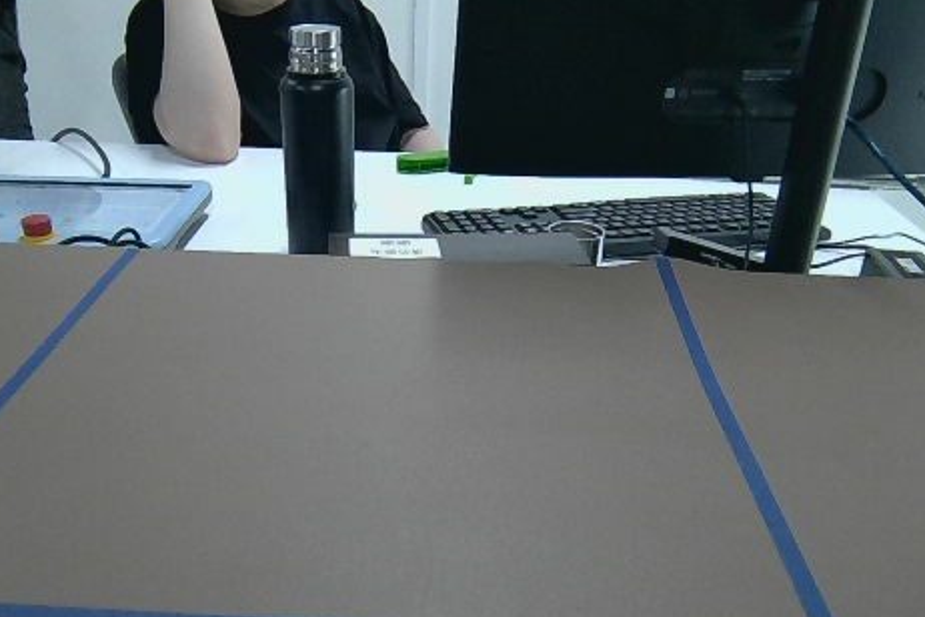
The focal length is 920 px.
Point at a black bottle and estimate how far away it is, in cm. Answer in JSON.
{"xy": [317, 99], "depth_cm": 86.4}
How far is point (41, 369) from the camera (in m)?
0.539
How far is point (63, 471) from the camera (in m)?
0.450
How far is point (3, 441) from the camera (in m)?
0.471
